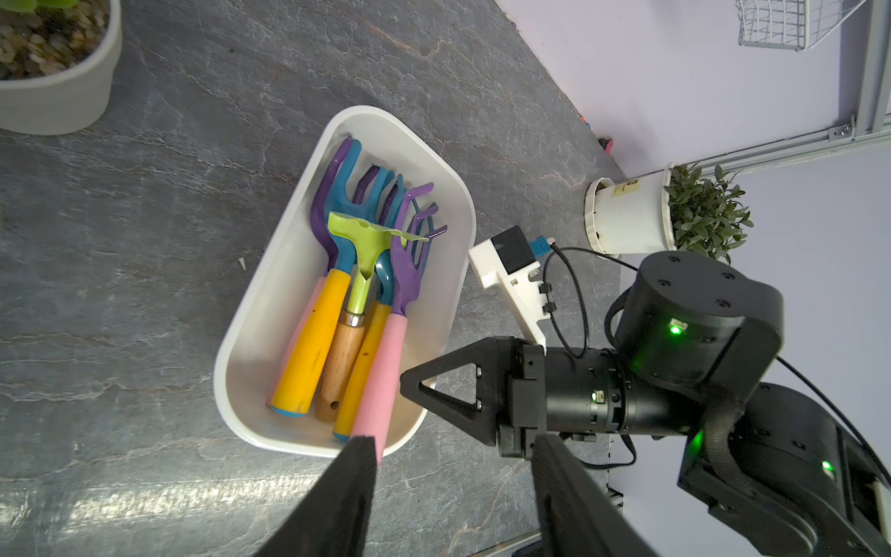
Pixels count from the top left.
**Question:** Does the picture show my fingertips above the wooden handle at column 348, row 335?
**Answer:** No.

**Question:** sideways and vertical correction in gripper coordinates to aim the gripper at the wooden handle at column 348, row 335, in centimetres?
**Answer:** Shift 8.2 centimetres to the left and 6.7 centimetres down.

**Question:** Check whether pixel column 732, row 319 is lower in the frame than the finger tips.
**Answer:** No.

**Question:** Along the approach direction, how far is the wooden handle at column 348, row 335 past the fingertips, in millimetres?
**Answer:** Approximately 143 millimetres.

